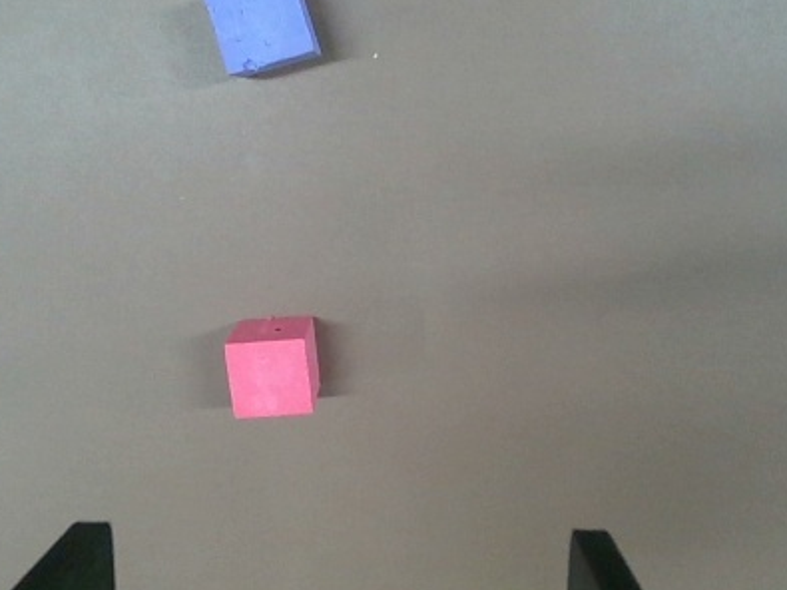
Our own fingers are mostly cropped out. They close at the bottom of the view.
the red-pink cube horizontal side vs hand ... left
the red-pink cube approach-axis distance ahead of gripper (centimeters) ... 40.1
